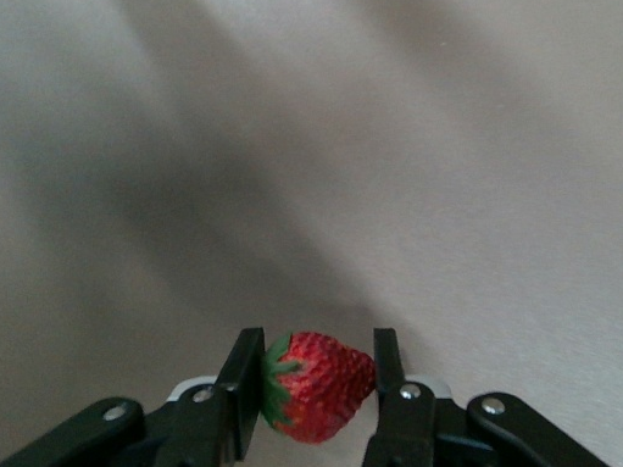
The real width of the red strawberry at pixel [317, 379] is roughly 3.1cm.
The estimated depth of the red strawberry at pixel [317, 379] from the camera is 13.3cm.
